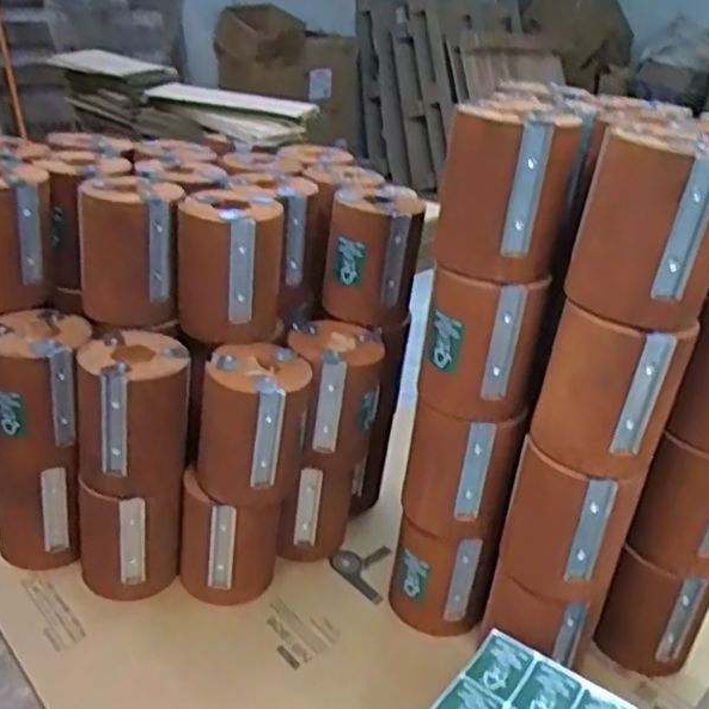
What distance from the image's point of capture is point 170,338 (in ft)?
1.84

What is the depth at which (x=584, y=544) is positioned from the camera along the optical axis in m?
0.49

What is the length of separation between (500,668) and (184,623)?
0.791 feet

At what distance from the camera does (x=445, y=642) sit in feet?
1.93

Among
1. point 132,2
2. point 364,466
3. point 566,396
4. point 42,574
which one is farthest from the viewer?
point 132,2

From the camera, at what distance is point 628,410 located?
445 mm

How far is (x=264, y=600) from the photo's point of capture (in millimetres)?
598

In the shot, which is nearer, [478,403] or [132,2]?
[478,403]

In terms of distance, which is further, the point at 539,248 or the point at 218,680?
the point at 218,680

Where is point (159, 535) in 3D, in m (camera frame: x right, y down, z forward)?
(-0.151, 0.140, 0.568)

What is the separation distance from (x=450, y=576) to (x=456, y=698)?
0.351 feet

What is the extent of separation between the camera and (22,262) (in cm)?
55.9

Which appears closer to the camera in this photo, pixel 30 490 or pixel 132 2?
pixel 30 490

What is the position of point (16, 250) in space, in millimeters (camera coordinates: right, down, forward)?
(-262, -81, 561)

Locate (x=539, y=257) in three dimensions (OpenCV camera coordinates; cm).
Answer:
(12.0, -6.3, 47.7)

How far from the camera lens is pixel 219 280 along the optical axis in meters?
0.54

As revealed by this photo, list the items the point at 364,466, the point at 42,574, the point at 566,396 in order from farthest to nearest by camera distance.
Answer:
the point at 364,466 > the point at 42,574 > the point at 566,396

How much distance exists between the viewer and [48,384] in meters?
0.53

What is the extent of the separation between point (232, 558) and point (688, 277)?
385 mm

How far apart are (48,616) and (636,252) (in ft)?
1.60

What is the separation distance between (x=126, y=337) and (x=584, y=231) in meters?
0.33

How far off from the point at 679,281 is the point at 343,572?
1.239ft

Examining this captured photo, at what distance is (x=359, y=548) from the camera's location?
67.1 cm
